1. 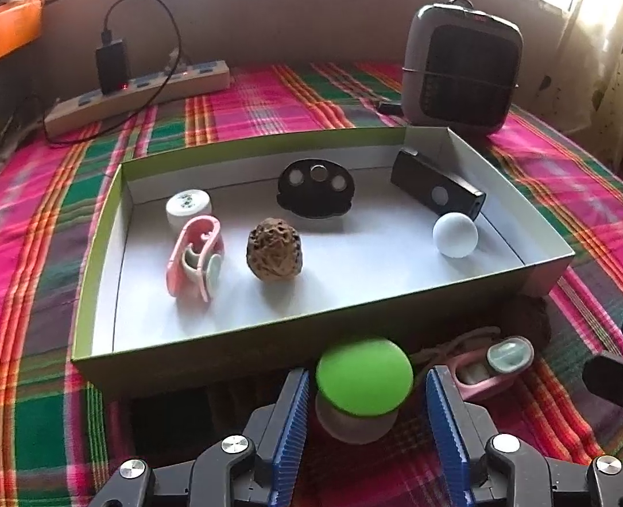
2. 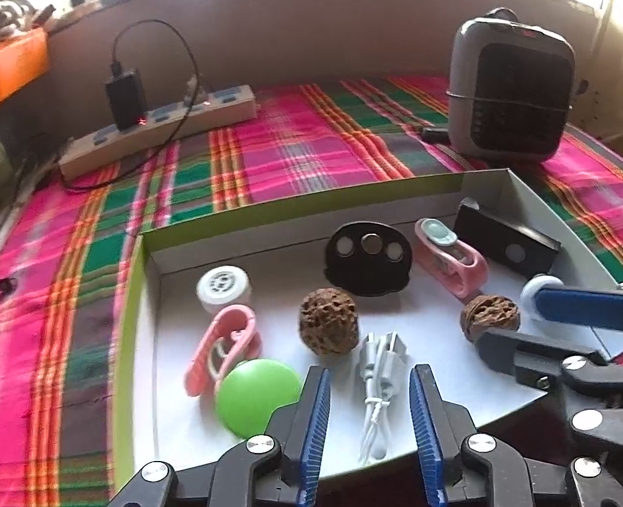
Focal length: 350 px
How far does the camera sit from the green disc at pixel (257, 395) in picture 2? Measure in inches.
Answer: 4.7 inches
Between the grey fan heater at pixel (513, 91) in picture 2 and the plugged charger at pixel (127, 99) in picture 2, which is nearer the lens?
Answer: the grey fan heater
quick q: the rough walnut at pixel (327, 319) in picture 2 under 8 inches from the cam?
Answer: yes
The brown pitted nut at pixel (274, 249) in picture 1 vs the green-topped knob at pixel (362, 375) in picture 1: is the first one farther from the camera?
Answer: yes
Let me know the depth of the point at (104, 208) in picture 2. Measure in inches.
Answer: 11.5 inches
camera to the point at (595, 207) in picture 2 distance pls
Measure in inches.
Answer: 9.5 inches
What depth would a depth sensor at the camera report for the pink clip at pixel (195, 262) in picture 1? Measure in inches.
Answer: 6.9 inches
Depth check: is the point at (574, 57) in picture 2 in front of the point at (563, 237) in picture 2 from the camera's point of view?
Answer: no
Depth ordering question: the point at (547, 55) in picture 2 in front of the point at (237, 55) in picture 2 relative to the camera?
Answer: yes
